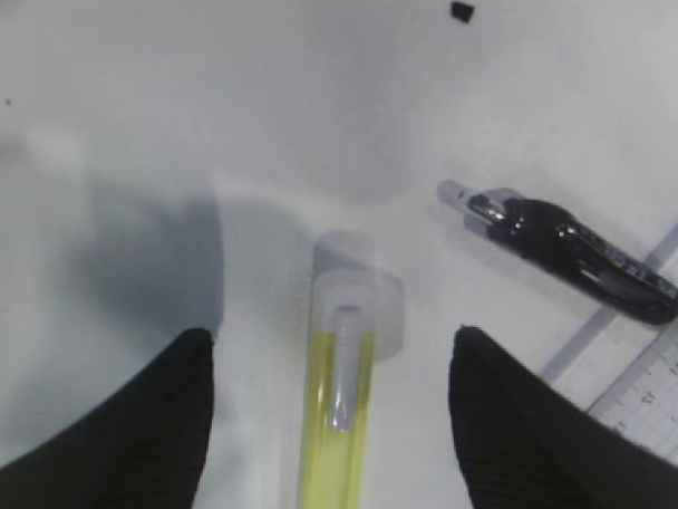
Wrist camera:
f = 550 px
Query: Which way and how far, horizontally and vertically, to line the fingers up with the knife located at column 583, row 257 (cm)?
Result: right by 5.8 / up by 2.0
Query: If the hand keeps moving straight where it points, how far until the fingertips are level with the knife located at column 583, row 257 (cm)?
Result: 1.5
